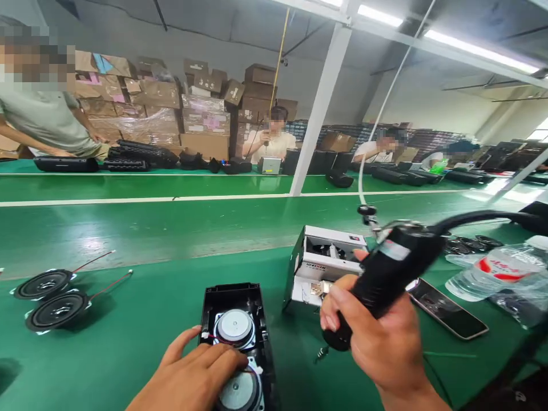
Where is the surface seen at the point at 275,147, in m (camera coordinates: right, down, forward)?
(0.006, -0.657, 1.545)

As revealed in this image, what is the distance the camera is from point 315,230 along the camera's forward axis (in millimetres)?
393

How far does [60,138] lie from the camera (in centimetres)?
99.9

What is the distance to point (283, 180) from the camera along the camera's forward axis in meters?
1.349

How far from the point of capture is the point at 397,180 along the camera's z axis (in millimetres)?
1470

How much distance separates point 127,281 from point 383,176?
169.4cm

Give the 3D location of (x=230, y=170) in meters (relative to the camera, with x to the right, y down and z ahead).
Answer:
(-0.300, -0.320, 1.201)

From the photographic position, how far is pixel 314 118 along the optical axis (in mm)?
700

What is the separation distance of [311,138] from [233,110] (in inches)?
124.59

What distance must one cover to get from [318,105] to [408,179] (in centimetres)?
115.0

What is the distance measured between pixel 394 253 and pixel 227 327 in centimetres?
27.3

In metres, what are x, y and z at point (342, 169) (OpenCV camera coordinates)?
(0.504, -0.355, 1.390)

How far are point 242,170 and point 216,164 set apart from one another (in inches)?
7.29

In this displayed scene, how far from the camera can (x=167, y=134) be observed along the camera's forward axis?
8.882 ft

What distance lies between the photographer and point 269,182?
1.285 metres

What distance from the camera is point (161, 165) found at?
44.56 inches

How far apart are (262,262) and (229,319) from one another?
0.560 feet

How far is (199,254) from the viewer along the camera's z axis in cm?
44.3
